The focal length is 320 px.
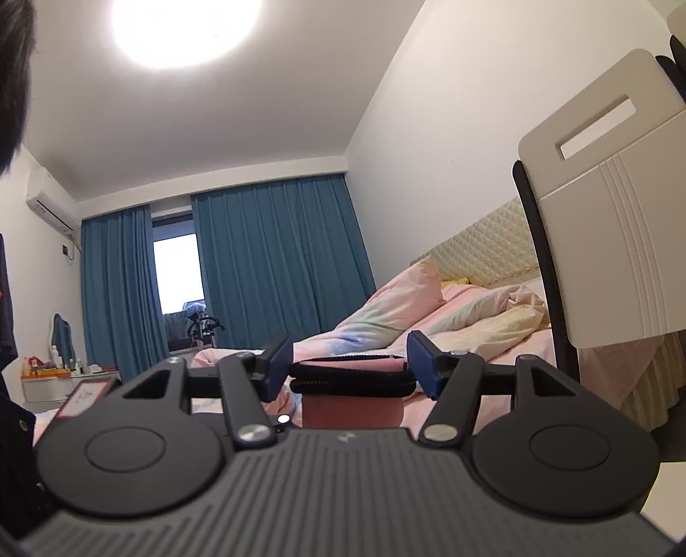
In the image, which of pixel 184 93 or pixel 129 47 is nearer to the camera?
pixel 129 47

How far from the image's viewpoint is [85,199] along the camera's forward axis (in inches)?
102.64

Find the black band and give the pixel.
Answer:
(351,381)

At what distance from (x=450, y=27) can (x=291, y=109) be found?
1.611m

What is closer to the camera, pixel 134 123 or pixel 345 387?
pixel 345 387

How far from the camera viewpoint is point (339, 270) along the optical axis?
326.8 cm

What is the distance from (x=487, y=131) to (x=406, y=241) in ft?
3.953

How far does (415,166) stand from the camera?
227.1cm

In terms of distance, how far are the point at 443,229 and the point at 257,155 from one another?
213.2 cm

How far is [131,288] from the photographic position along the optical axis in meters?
2.699

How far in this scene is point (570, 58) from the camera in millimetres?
876

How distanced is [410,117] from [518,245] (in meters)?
1.403

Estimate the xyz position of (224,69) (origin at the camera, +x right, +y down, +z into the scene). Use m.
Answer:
(-0.932, -1.500, 1.957)

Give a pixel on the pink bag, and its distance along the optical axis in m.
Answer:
(351, 411), 0.121 m

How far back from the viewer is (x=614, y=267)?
299 mm

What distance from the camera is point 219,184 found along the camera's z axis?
3.099 metres

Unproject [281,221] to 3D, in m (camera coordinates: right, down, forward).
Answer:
(-0.682, -0.474, 3.267)

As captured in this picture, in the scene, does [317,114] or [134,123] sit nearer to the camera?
[134,123]

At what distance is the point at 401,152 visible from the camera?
241.5cm
